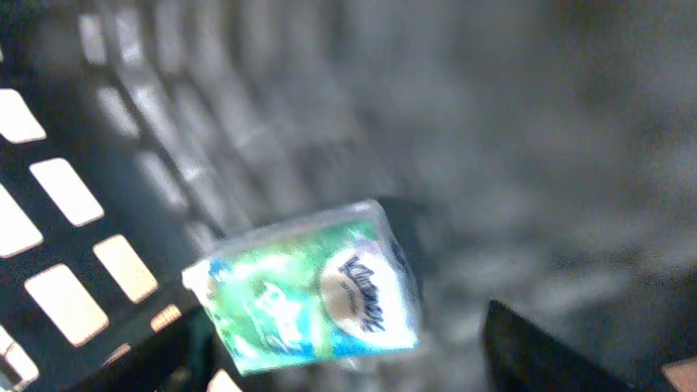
How distant is the green packet from the gripper fingertips?
about 2.8 centimetres
